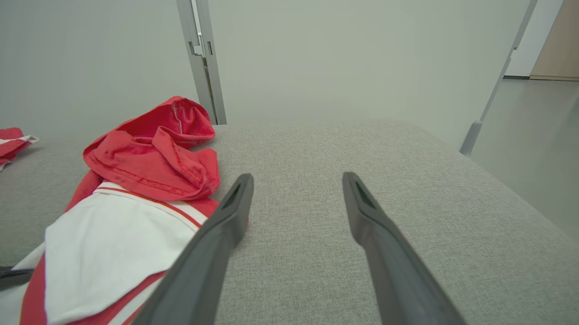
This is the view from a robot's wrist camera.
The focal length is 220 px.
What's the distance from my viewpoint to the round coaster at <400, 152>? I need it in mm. I can't find the round coaster in this picture.
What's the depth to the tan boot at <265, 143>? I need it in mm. I can't find the tan boot in this picture.
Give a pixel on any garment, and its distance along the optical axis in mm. <135, 211>, 213 millimeters
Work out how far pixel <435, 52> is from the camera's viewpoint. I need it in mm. 711 millimeters
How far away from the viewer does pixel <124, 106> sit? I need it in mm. 723 millimeters
